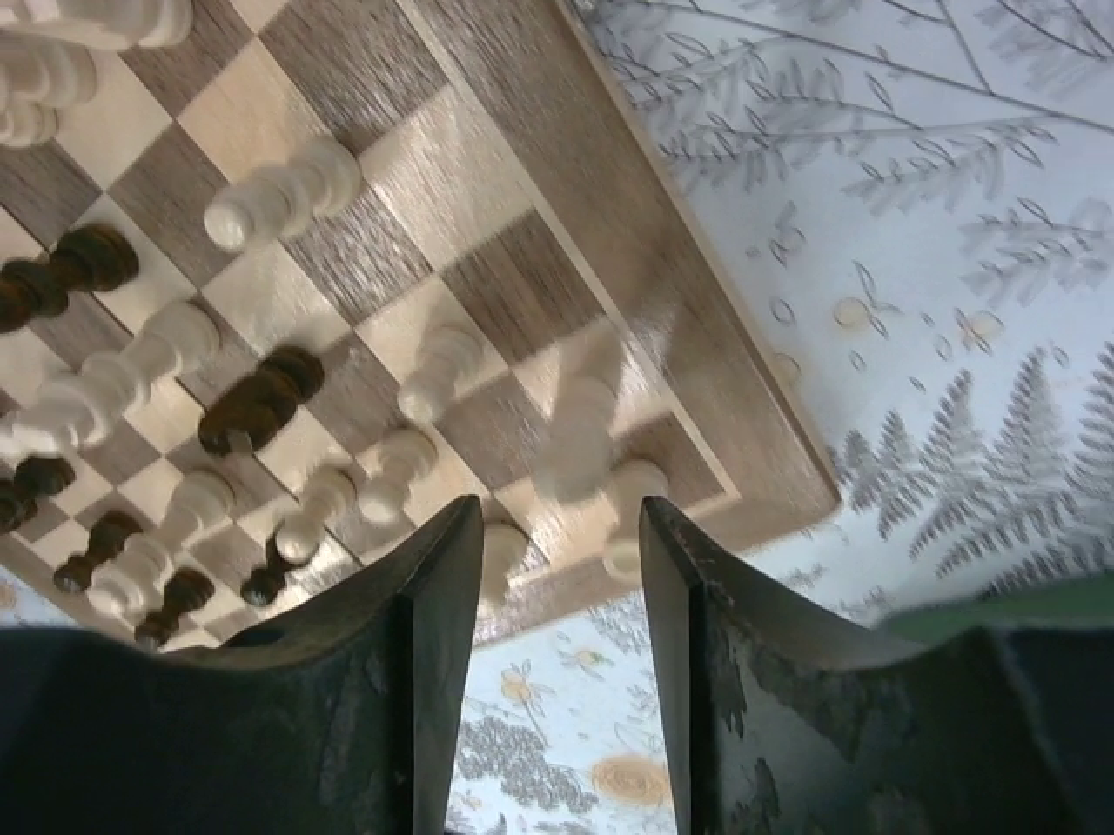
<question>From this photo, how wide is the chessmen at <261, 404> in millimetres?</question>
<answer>16 mm</answer>
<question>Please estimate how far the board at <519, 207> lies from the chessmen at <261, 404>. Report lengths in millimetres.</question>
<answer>77 mm</answer>
